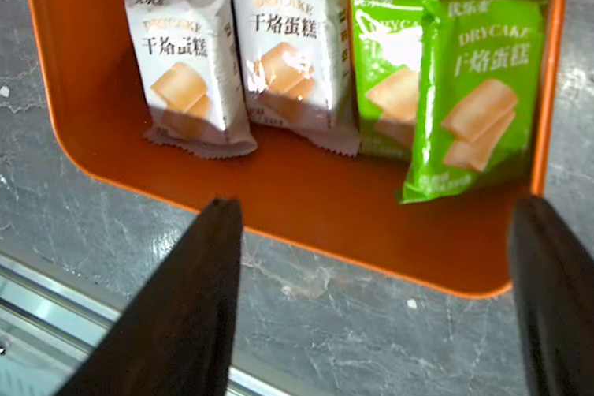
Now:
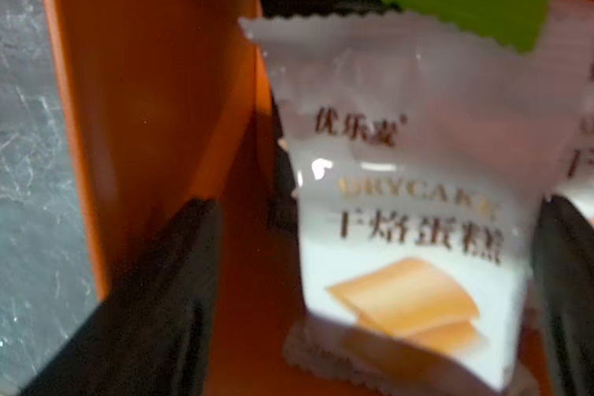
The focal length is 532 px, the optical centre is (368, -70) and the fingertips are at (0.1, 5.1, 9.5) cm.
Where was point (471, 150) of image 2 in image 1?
[193, 3]
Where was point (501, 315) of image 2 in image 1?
[215, 86]
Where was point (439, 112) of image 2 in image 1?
out of view
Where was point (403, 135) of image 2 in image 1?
[167, 0]
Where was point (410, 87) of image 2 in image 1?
out of view
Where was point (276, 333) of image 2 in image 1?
[142, 127]
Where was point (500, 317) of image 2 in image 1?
[215, 88]
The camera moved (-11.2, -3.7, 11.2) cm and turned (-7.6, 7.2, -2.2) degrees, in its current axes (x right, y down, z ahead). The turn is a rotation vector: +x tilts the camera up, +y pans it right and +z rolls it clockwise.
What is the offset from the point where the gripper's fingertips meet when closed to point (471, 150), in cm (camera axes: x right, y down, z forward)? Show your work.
In image 1: (193, 3)
Lens distortion: small
Corrected for the turn = (193, 3) rotated by (7.6, -7.2, 2.2) degrees = (116, -75)
Disparity in x = 116 - 471 = -355 px
Pixels from centre = 116 - 368 = -252 px
Depth = (focal length * move right - pixels from centre * move ahead) / disparity = (532 * (-11.2) - (-252) * 11.2) / (-355) = (-5958.4 - (-2822.4)) / (-355) = -3136 / (-355) = 8.8 cm
Right of the camera: about 1.7 cm
Down from the camera: about 3.4 cm
Offset = (right, down, depth) - fingertips = (1.7, 3.4, 8.8) - (0.1, 5.1, 9.5) = (1.6, -1.7, -0.7) cm
Is that point where the fingertips would close? maybe
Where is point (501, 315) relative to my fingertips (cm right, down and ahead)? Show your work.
In image 1: (215, 86)
Lens distortion: small
Corrected for the turn = (215, 86) rotated by (7.6, -7.2, 2.2) degrees = (140, 10)
Disparity in x = 140 - 501 = -361 px
Pixels from centre = 140 - 368 = -228 px
Depth = (focal length * move right - pixels from centre * move ahead) / disparity = (532 * (-11.2) - (-228) * 11.2) / (-361) = (-5958.4 - (-2553.6)) / (-361) = -3404.8 / (-361) = 9.4 cm
Right of the camera: about 2.4 cm
Down from the camera: about 6.4 cm
Offset = (right, down, depth) - fingertips = (2.4, 6.4, 9.4) - (0.1, 5.1, 9.5) = (2.3, 1.3, -0.1) cm
Is that point where the fingertips would close? maybe
